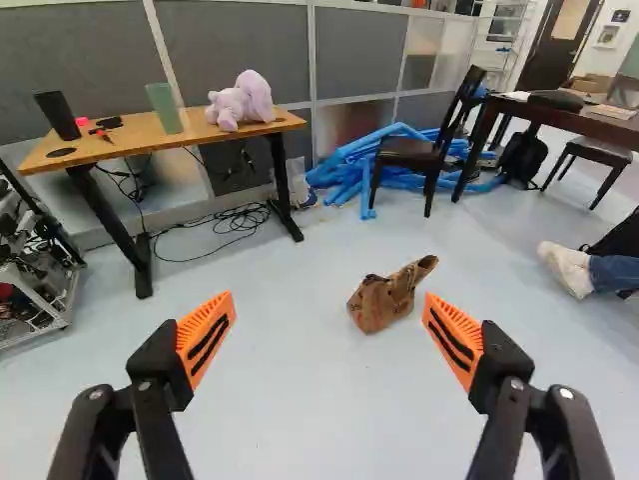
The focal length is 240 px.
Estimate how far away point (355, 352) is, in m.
1.020
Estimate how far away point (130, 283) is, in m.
1.285
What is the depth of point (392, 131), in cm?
184.3
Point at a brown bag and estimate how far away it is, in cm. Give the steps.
Pixel: (382, 300)
Edge pixels: (352, 315), (434, 266)
Span in the image = √((434 − 352)² + (315 − 266)²) = 96 px
Actual span ≈ 42.8 cm
Depth = focal length × actual span / span in the image = 240 × 42.8 / 96 = 107.0 cm
